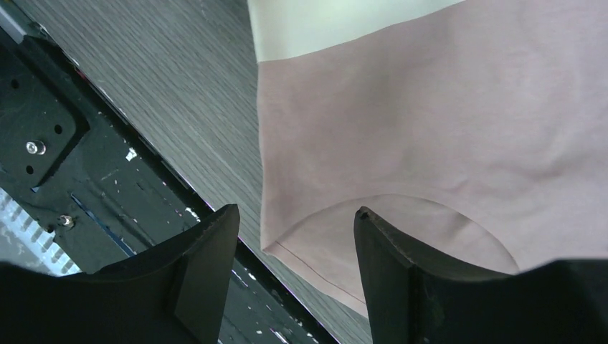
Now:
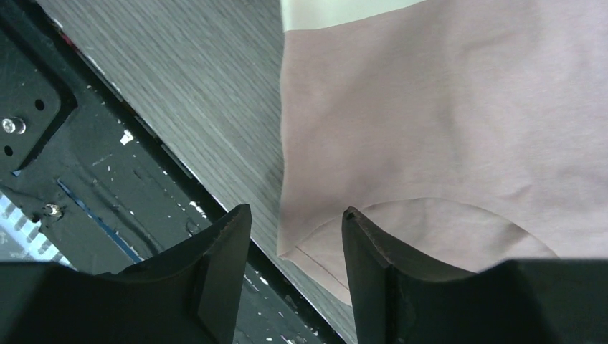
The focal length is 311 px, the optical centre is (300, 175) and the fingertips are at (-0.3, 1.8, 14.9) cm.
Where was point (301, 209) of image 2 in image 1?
[279, 208]
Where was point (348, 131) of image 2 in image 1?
[315, 141]
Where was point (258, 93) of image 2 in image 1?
[241, 112]
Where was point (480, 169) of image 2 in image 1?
[426, 167]
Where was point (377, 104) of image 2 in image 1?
[337, 117]
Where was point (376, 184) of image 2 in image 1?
[341, 184]
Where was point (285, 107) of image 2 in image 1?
[261, 124]
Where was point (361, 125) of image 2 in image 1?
[325, 136]
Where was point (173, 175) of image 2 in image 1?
[171, 186]
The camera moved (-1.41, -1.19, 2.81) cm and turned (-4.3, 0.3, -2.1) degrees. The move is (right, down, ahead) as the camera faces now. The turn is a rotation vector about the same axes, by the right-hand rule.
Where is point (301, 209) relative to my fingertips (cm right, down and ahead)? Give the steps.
Same point in image 1: (279, 208)
Lens distortion: small
With the camera's turn undone = (279, 208) rotated by (4.3, -0.3, 2.1) degrees = (277, 184)
Shift in y = 184 - 209 = -25 px
Pixels from centre = 184 - 175 = 9 px
Depth = (focal length * move down - pixels from centre * move ahead) / shift = (311 * (-1.19) - 9 * 2.81) / (-25) = (-370.09 - 25.29) / (-25) = -395.38 / (-25) = 15.8 cm
Right of the camera = (x - centre x) * depth / focal length = (301 - 300) * 15.8 / 311 = 0.1 cm
Down from the camera = (y - centre y) * depth / focal length = (209 - 175) * 15.8 / 311 = 1.7 cm
Offset = (right, down, depth) - fingertips = (0.1, 1.7, 15.8) - (-0.3, 1.8, 14.9) = (0.4, -0.1, 0.9) cm
If I closed now, would that point be between the fingertips? maybe
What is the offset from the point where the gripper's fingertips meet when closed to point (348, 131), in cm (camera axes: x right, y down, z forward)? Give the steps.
Same point in image 1: (315, 141)
Lens distortion: small
With the camera's turn undone = (315, 141) rotated by (4.3, -0.3, 2.1) degrees = (315, 118)
Shift in x = 315 - 348 = -33 px
Pixels from centre = 315 - 300 = 15 px
Depth = (focal length * move right - pixels from centre * move ahead) / shift = (311 * (-1.41) - 15 * 2.81) / (-33) = (-438.51 - 42.15) / (-33) = -480.66 / (-33) = 14.6 cm
Right of the camera = (x - centre x) * depth / focal length = (348 - 300) * 14.6 / 311 = 2.3 cm
Down from the camera = (y - centre y) * depth / focal length = (131 - 175) * 14.6 / 311 = -2.1 cm
Offset = (right, down, depth) - fingertips = (2.3, -2.1, 14.6) - (-0.3, 1.8, 14.9) = (2.6, -3.9, -0.3) cm
If I closed now, would that point be between the fingertips? no
